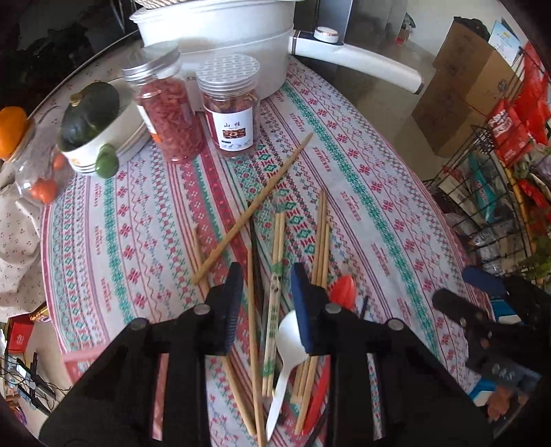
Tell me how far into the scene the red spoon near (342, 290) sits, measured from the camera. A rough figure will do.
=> About 19 cm.
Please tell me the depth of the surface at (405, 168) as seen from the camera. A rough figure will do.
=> Roughly 25 cm.
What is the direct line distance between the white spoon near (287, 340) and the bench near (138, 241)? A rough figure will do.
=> About 19 cm apart.
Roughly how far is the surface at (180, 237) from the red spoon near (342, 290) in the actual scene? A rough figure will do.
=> The distance is about 18 cm.
